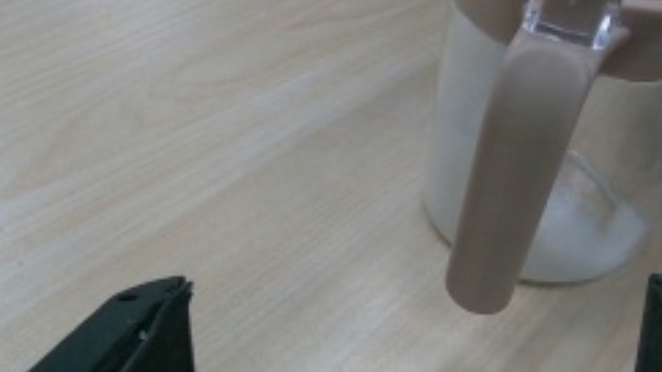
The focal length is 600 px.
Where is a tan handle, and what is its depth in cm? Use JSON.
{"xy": [548, 69], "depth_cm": 11.1}
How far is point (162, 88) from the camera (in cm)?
25.3
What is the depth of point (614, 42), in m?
0.120
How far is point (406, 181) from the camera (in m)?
0.220
